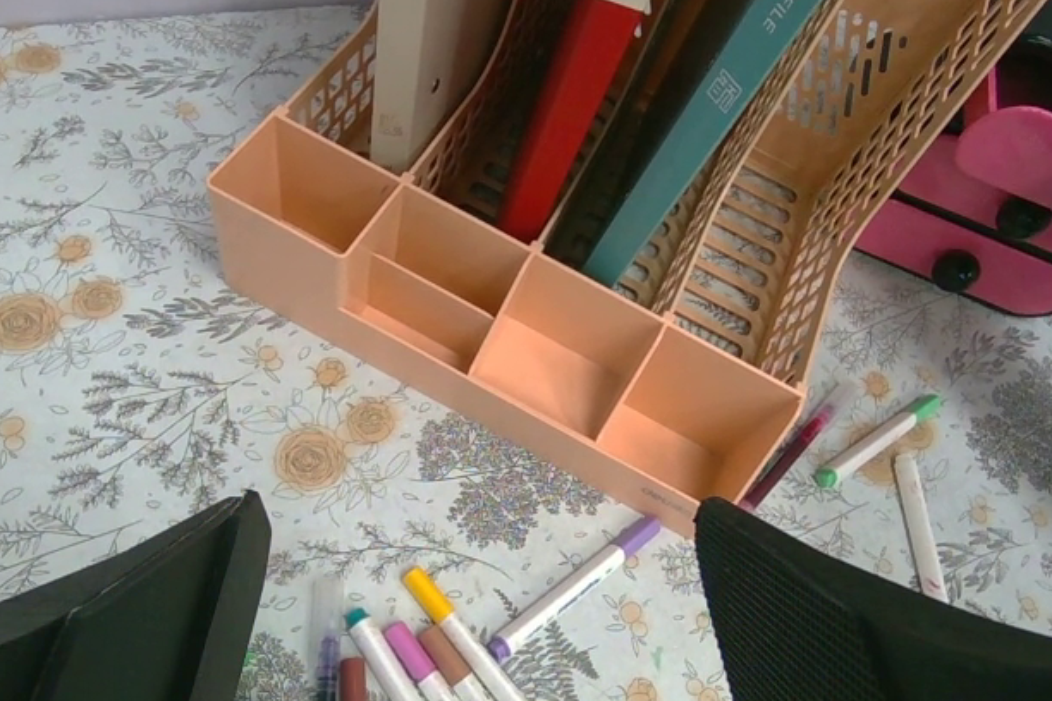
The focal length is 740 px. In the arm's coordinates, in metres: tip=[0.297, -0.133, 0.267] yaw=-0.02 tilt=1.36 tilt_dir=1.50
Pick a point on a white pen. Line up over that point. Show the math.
White pen: at (432, 600)
Where the gripper would land: (386, 675)
Offset right in the image ≈ 0.021 m
Offset up in the image ≈ 0.038 m
Image right, in the arm's axes = (cos(yaw), sin(yaw)) = (cos(-0.02), sin(-0.02)) = (1.000, -0.020)
Image up, in the arm's axes = (-sin(yaw), cos(yaw)) = (0.020, 1.000)
Move = offset right · image right + offset up · image up = 0.021 · (1.000, -0.020) + 0.038 · (0.020, 1.000) = (0.022, 0.038) m
New position = tip + move = (0.297, -0.133) + (0.022, 0.038) = (0.319, -0.095) m
Length of the move = √(0.022² + 0.038²) = 0.044 m
Lined up already (within 0.02 m)? 0.044 ≥ 0.02, so no
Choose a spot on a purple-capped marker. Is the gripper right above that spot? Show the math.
Purple-capped marker: at (619, 550)
Where the gripper would land: (386, 675)
Offset right in the image ≈ 0.126 m
Offset up in the image ≈ 0.070 m
Image right, in the arm's axes = (cos(yaw), sin(yaw)) = (cos(-0.02), sin(-0.02)) = (1.000, -0.020)
Image up, in the arm's axes = (-sin(yaw), cos(yaw)) = (0.020, 1.000)
Move = offset right · image right + offset up · image up = 0.126 · (1.000, -0.020) + 0.070 · (0.020, 1.000) = (0.127, 0.067) m
New position = tip + move = (0.297, -0.133) + (0.127, 0.067) = (0.424, -0.066) m
Length of the move = √(0.127² + 0.067²) = 0.144 m
Lined up (within 0.02 m)? 0.144 ≥ 0.02, so no
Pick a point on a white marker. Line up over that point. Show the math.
White marker: at (906, 473)
Where the gripper would land: (386, 675)
Offset right in the image ≈ 0.328 m
Offset up in the image ≈ 0.133 m
Image right, in the arm's axes = (cos(yaw), sin(yaw)) = (cos(-0.02), sin(-0.02)) = (1.000, -0.020)
Image up, in the arm's axes = (-sin(yaw), cos(yaw)) = (0.020, 1.000)
Move = offset right · image right + offset up · image up = 0.328 · (1.000, -0.020) + 0.133 · (0.020, 1.000) = (0.331, 0.126) m
New position = tip + move = (0.297, -0.133) + (0.331, 0.126) = (0.628, -0.007) m
Length of the move = √(0.331² + 0.126²) = 0.354 m
Lined up already (within 0.02 m)? 0.354 ≥ 0.02, so no
